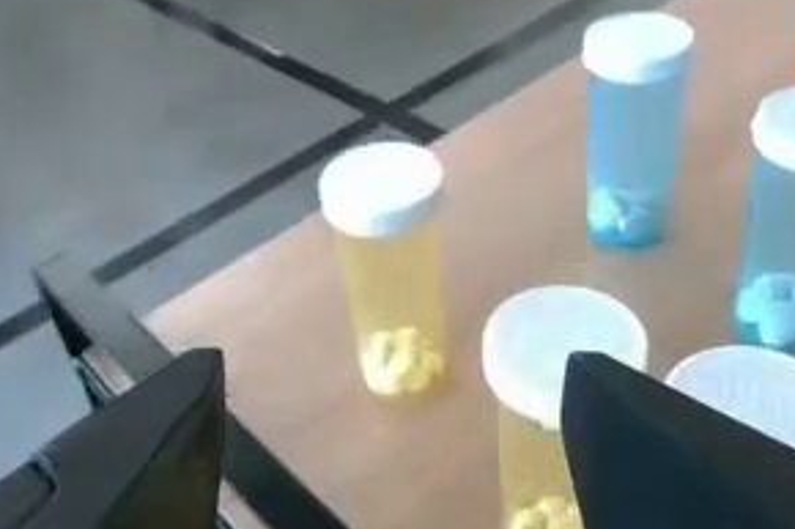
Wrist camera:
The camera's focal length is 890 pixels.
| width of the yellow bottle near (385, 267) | 1 in |
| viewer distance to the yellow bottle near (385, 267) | 8 in |
